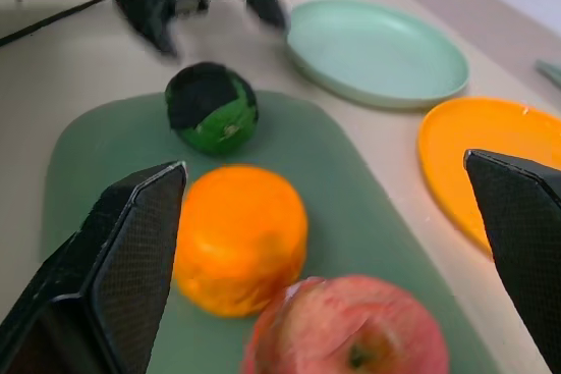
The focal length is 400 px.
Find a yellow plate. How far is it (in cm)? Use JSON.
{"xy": [505, 127], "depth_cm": 36.1}
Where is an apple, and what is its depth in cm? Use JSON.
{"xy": [348, 334], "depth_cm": 14.3}
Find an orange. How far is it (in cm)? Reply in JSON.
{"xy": [242, 229], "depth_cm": 18.1}
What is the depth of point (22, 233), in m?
0.219
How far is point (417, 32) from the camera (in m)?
0.471
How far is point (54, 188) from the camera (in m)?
0.244
